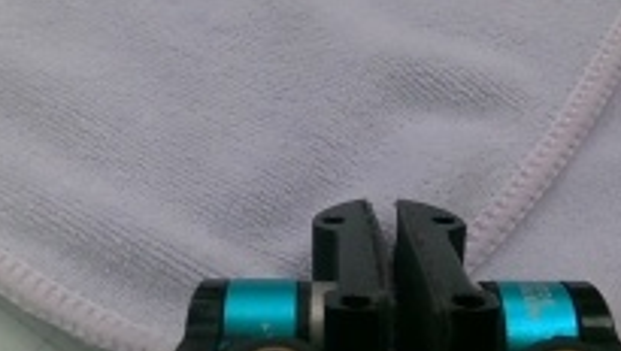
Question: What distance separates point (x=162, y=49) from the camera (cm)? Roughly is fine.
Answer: 14

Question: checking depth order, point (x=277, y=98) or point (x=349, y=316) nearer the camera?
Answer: point (x=349, y=316)

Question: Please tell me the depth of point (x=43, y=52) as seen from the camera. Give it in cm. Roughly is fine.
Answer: 14

